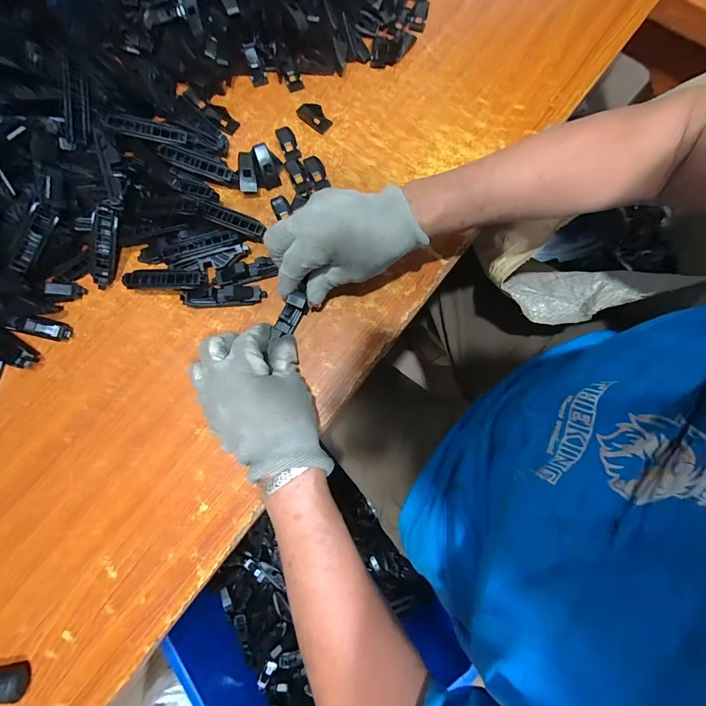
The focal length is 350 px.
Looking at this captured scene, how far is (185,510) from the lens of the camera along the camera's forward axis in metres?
0.31

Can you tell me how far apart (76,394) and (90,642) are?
21.2cm

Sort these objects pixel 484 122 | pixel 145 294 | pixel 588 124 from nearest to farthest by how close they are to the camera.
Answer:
pixel 588 124
pixel 145 294
pixel 484 122

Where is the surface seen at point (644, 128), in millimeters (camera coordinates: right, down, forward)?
(215, -166, 257)

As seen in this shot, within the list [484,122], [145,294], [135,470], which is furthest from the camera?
[484,122]

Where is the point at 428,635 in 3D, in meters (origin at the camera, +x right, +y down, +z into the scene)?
(0.145, 0.551, 0.691)

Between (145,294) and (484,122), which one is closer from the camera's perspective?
(145,294)

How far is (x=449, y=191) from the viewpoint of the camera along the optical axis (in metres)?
0.27

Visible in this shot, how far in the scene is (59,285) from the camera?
0.34 metres

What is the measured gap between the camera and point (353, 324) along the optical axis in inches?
13.45

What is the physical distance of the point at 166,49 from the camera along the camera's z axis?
0.37 meters

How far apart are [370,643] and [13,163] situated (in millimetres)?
500

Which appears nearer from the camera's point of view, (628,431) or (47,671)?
(628,431)

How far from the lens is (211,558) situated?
11.93 inches

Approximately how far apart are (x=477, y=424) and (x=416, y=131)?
0.33 m

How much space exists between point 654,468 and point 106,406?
1.412 ft

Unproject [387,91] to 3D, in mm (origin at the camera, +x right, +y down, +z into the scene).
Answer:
(39, -302, 394)

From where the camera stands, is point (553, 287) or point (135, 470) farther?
point (553, 287)

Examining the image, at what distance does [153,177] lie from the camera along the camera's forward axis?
339mm

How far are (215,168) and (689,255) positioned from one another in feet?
2.35

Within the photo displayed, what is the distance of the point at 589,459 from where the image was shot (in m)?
0.24

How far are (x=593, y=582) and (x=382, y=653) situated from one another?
14.2 centimetres

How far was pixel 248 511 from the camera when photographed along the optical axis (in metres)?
0.31
